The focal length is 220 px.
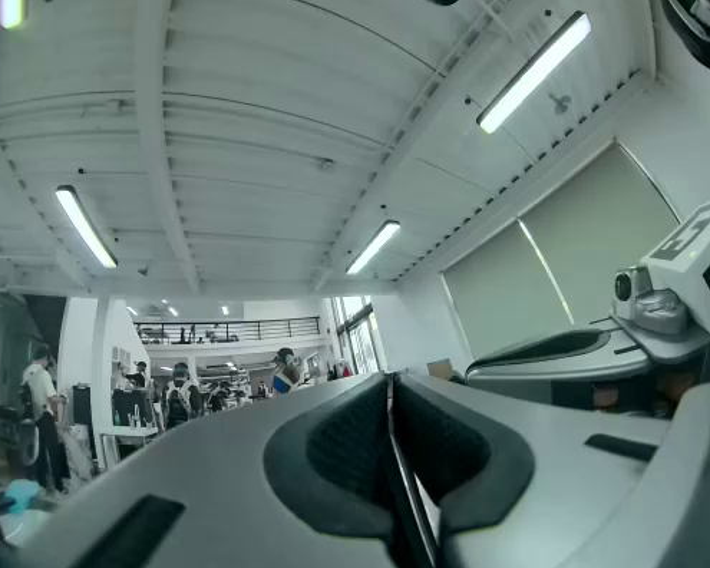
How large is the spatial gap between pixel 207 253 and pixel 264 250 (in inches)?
32.14

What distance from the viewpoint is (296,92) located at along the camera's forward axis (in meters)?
1.279

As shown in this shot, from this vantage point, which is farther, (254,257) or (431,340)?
(431,340)

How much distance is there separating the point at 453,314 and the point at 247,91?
446.0 cm

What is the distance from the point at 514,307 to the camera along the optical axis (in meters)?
3.053

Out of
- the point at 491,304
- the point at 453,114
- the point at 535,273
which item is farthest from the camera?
the point at 491,304

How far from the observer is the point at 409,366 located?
5.058 m

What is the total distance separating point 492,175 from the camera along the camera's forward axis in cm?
244.0

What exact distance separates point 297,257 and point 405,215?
179.7cm

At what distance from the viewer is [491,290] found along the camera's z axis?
11.110 ft

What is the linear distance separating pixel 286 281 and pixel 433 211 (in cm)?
293.5

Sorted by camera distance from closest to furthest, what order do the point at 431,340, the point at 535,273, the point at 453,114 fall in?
1. the point at 453,114
2. the point at 535,273
3. the point at 431,340

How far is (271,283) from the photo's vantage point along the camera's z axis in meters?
4.027

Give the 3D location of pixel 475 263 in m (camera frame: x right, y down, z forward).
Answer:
(2.227, -0.370, 3.605)

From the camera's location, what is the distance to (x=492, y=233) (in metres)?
3.164

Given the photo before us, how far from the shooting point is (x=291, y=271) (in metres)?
3.842

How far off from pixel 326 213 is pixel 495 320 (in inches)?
131.47

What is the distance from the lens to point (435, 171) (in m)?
2.259

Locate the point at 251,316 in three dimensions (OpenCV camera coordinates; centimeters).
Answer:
(-296.4, 93.9, 606.2)

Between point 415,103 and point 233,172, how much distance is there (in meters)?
1.786

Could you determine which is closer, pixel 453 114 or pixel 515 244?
pixel 453 114

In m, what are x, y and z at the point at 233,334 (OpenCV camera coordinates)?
(-3.446, 1.449, 5.824)
